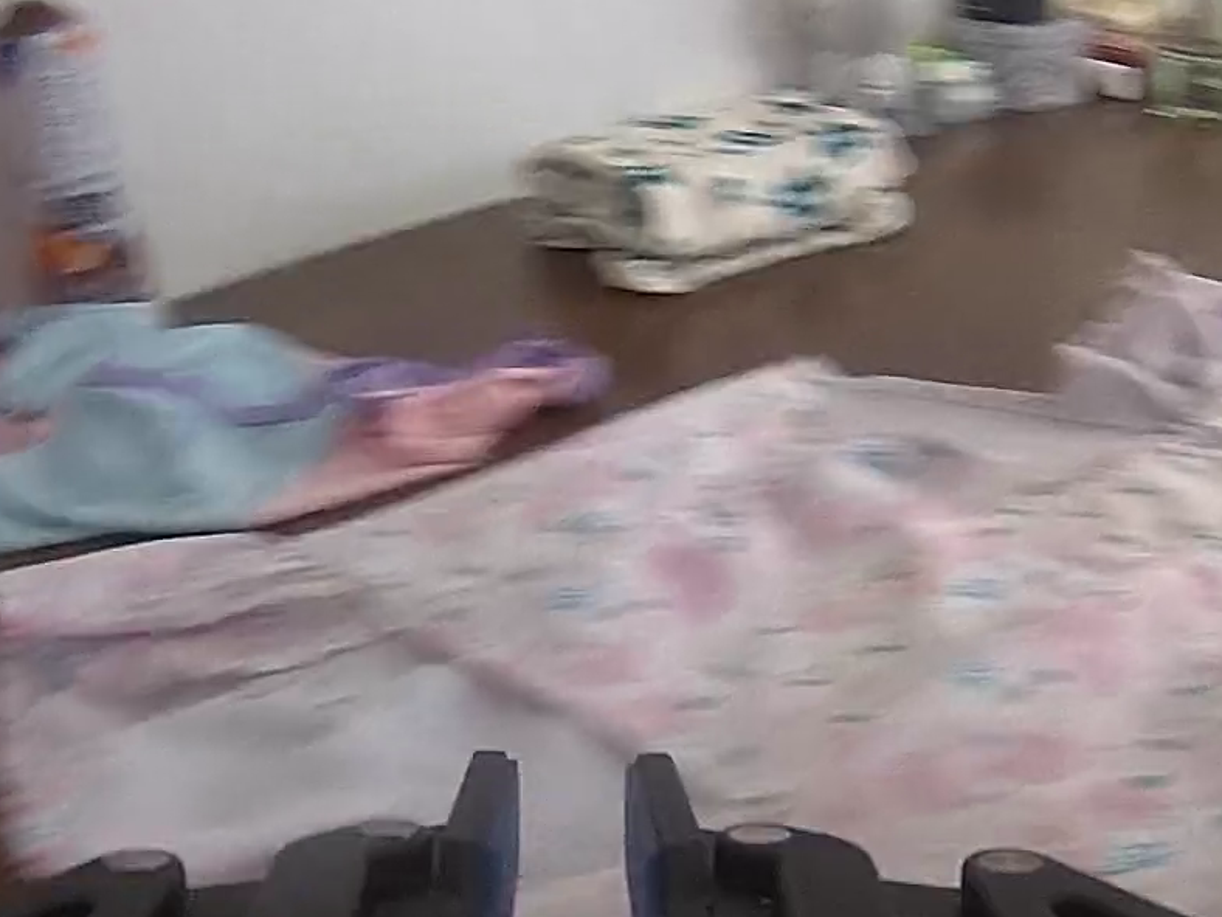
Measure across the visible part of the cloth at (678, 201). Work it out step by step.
Physical span ≈ 19.9 cm
Opposite edges: (538, 240), (900, 140)
Span in pixels = sqrt((900 - 538)^2 + (240 - 140)^2) = 376 px
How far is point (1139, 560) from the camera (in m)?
0.320
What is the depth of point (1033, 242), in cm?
55.1
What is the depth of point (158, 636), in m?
0.321
